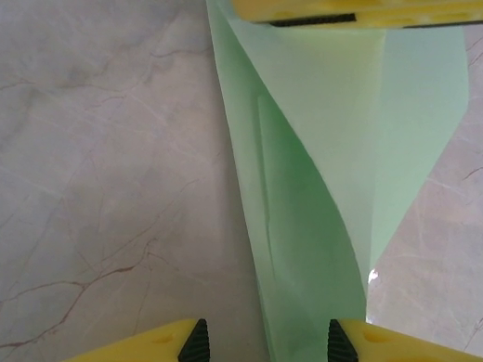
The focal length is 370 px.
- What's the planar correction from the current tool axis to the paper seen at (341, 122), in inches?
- Right by 0.9 inches / up by 1.7 inches.
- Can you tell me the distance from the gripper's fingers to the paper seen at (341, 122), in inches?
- 2.6 inches.
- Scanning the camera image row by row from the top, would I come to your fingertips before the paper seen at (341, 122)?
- No.
